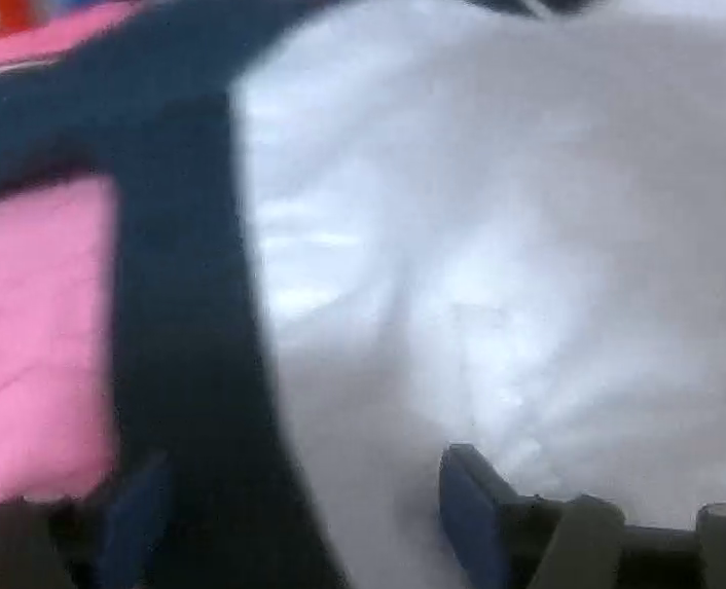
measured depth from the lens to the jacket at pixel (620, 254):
22.3 centimetres.
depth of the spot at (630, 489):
15.3 centimetres.
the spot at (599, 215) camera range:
24.0 centimetres.
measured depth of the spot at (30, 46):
44.0 centimetres.
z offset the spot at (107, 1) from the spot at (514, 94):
17.9 centimetres.
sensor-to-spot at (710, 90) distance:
32.1 centimetres.
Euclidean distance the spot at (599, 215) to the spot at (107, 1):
39.9 centimetres.
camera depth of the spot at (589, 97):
31.2 centimetres.
